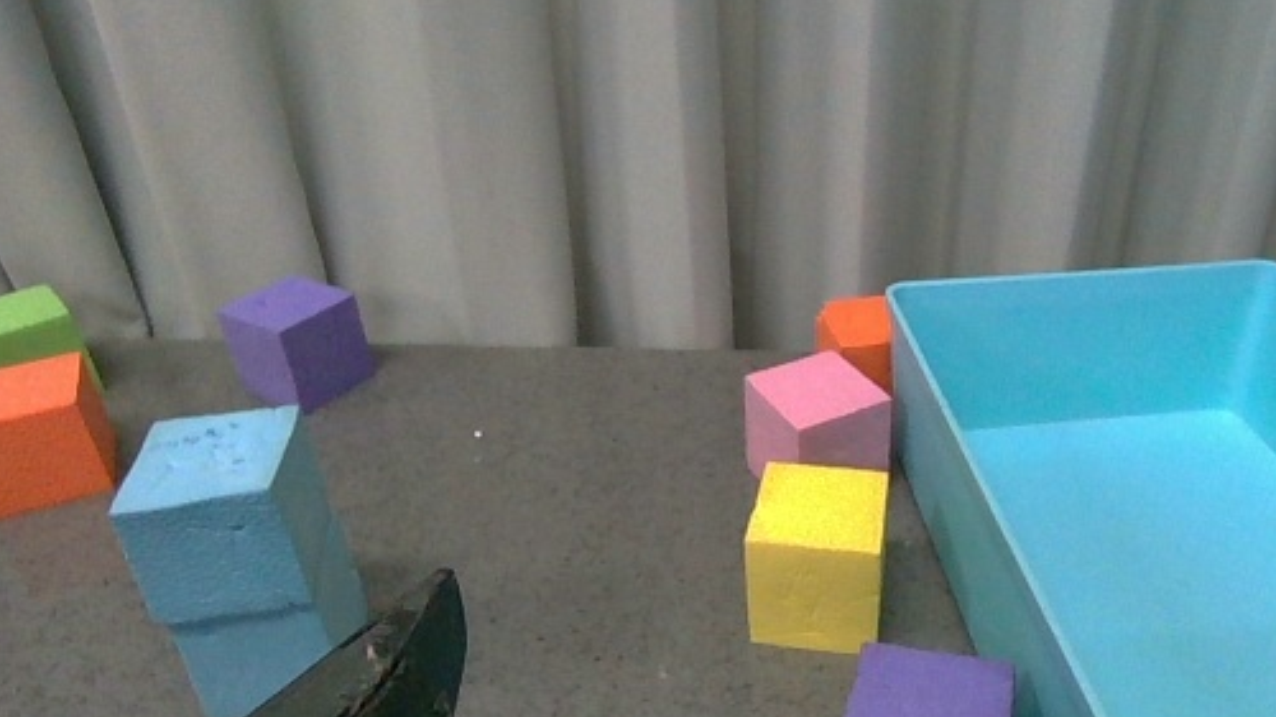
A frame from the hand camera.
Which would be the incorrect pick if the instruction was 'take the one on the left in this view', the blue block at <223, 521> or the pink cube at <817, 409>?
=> the pink cube
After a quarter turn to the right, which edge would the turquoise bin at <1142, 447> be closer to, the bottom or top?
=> bottom
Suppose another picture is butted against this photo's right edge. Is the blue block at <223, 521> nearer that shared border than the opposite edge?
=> no
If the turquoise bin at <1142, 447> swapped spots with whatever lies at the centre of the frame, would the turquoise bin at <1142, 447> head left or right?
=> left
